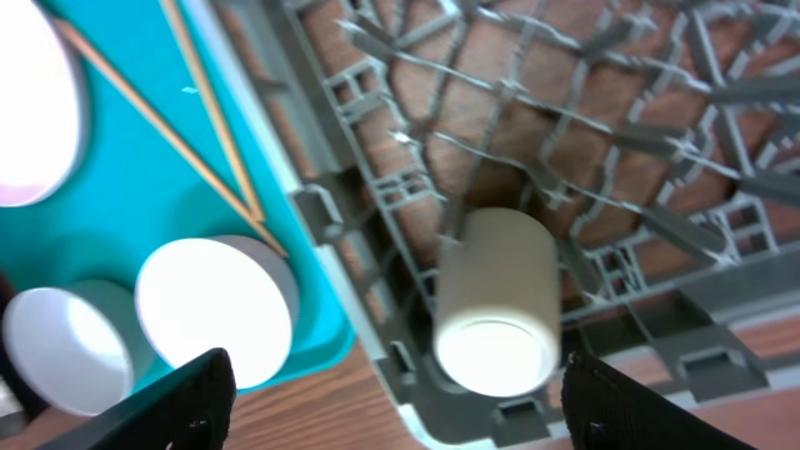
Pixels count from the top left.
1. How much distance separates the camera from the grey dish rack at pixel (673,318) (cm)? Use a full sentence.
The range from the camera to the grey dish rack at pixel (673,318) is 23.2 cm.
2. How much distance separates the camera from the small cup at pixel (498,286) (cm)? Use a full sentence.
The range from the camera to the small cup at pixel (498,286) is 18.8 cm.
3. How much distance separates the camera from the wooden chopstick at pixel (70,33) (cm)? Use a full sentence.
The range from the camera to the wooden chopstick at pixel (70,33) is 29.5 cm.
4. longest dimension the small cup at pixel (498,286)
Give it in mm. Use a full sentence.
Measured end to end, the small cup at pixel (498,286) is approximately 103 mm.
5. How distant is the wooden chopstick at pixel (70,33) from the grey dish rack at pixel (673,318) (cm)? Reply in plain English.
Straight-line distance, the grey dish rack at pixel (673,318) to the wooden chopstick at pixel (70,33): 44.8 cm.
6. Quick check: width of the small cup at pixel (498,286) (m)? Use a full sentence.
From the image, the width of the small cup at pixel (498,286) is estimated at 0.059 m.
